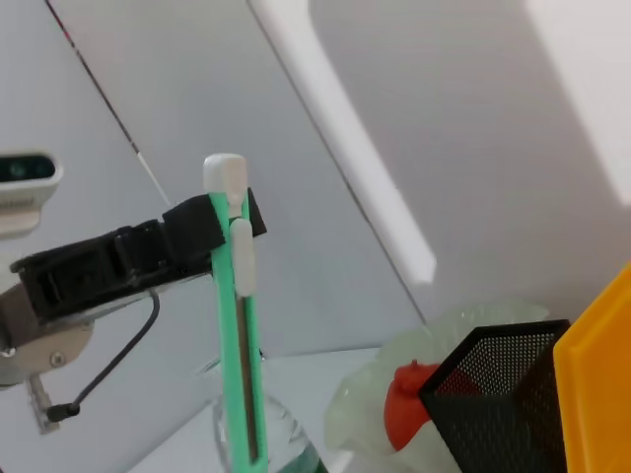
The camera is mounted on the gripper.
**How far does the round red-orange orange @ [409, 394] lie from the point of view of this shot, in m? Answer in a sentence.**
The round red-orange orange @ [409, 394] lies at roughly 0.498 meters from the camera.

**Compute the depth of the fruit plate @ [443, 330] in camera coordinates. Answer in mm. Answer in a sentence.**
The range from the camera to the fruit plate @ [443, 330] is 606 millimeters.

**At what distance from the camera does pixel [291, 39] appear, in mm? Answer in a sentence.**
The camera is separated from pixel [291, 39] by 636 millimeters.

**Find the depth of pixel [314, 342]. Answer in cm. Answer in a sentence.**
Along the camera's viewing axis, pixel [314, 342] is 90.1 centimeters out.

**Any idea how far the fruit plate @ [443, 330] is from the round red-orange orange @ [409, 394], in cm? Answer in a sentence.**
The actual distance between the fruit plate @ [443, 330] and the round red-orange orange @ [409, 394] is close to 12.4 centimeters.

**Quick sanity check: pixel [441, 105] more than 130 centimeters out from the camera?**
no

